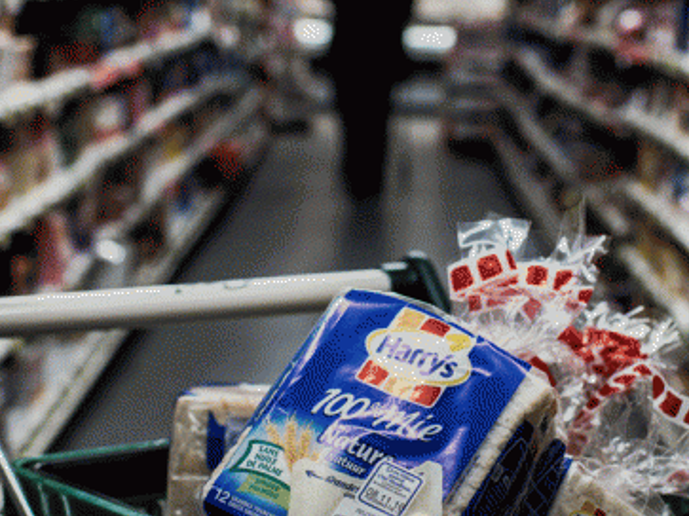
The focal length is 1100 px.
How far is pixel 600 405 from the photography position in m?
1.02

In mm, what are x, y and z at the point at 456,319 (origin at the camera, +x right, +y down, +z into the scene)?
(97, 53, 953)

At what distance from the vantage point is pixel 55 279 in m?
3.98

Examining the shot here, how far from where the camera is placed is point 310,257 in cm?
609

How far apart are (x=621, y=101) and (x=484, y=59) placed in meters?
4.21

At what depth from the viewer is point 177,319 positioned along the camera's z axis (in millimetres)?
1152

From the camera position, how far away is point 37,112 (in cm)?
382

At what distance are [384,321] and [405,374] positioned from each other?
6 cm

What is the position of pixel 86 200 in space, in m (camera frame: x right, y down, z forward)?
(-1.07, -0.24, 4.61)

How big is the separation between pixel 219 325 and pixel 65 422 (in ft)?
3.85

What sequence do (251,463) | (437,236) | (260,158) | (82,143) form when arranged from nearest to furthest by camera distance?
(251,463), (82,143), (437,236), (260,158)

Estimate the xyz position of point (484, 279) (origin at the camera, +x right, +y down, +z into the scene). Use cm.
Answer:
(13, 2, 102)

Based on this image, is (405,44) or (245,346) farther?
(405,44)

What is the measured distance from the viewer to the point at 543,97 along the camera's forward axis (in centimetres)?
814

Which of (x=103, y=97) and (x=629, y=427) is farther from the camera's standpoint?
(x=103, y=97)

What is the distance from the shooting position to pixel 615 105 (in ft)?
18.6

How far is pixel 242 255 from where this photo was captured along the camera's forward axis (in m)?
6.19

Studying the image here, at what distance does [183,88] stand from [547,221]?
7.93 ft

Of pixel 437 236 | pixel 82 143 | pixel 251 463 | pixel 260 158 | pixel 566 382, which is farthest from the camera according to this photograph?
pixel 260 158

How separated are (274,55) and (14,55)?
22.9 ft

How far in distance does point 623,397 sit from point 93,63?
383cm

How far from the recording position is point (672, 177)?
464cm
